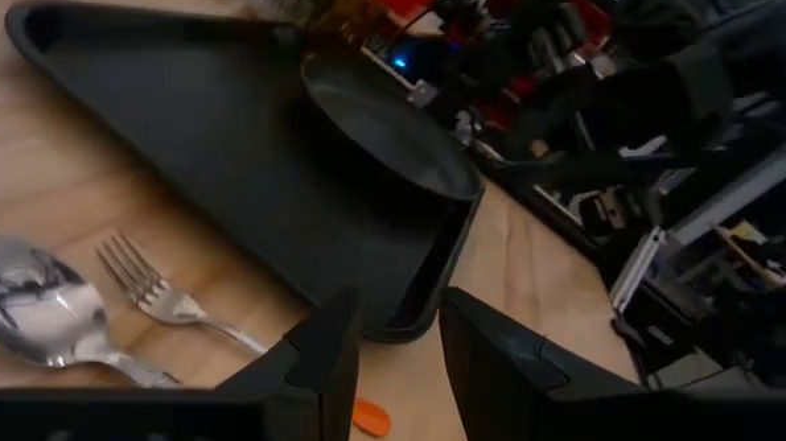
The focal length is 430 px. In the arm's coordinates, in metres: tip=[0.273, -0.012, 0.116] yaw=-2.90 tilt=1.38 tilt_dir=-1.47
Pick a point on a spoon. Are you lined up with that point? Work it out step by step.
Spoon: at (29, 303)
Where the gripper would land if lowered straight down: below the picture
Gap right in the picture ≈ -0.098 m
Gap up in the picture ≈ 0.052 m
Picture right, in the arm's axes = (cos(yaw), sin(yaw)) = (cos(-2.90), sin(-2.90)) = (-0.971, -0.239)
Picture up, in the arm's axes = (-sin(yaw), cos(yaw)) = (0.239, -0.971)
Move = gap right × picture right + gap up × picture up = -0.098 × (-0.971, -0.239) + 0.052 × (0.239, -0.971) = (0.108, -0.027) m
Goal = tip + move = (0.273, -0.012) + (0.108, -0.027) = (0.381, -0.039) m
Distance to move = √(0.108² + (-0.027)²) = 0.111 m
Lined up (within 0.02 m)? 0.111 ≥ 0.02, so no
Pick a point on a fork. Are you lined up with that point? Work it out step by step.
Fork: at (168, 304)
Where the gripper would land if lowered straight down: below the picture
Gap right in the picture ≈ -0.049 m
Gap up in the picture ≈ 0.088 m
Picture right, in the arm's axes = (cos(yaw), sin(yaw)) = (cos(-2.90), sin(-2.90)) = (-0.971, -0.239)
Picture up, in the arm's axes = (-sin(yaw), cos(yaw)) = (0.239, -0.971)
Move = gap right × picture right + gap up × picture up = -0.049 × (-0.971, -0.239) + 0.088 × (0.239, -0.971) = (0.069, -0.074) m
Goal = tip + move = (0.273, -0.012) + (0.069, -0.074) = (0.342, -0.086) m
Distance to move = √(0.069² + (-0.074)²) = 0.101 m
Lined up (within 0.02 m)? 0.101 ≥ 0.02, so no
